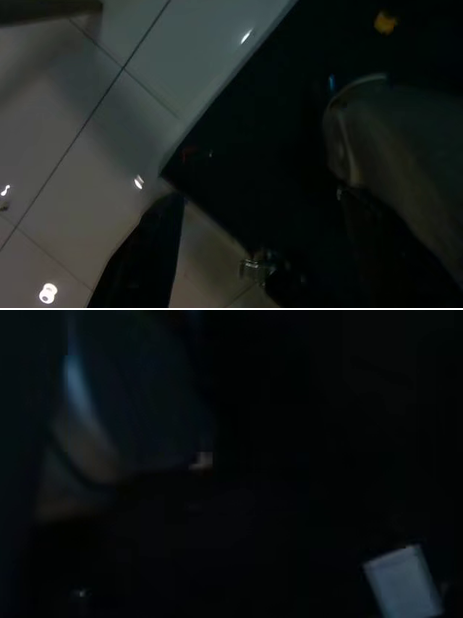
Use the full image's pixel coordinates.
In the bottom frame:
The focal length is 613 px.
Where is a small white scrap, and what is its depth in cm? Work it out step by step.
Pixel: (401, 587)
Edge pixels: (375, 598), (432, 577)
Apparent size = sqrt((432 - 375)**2 + (598 - 577)**2) = 61 px
Physical size ~ 4.6 cm
Distance = focal length * physical size / apparent size = 613 * 4.6 / 61 = 46.2 cm
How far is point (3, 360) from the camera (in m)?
0.15
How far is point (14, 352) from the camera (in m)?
0.16
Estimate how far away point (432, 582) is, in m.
0.47
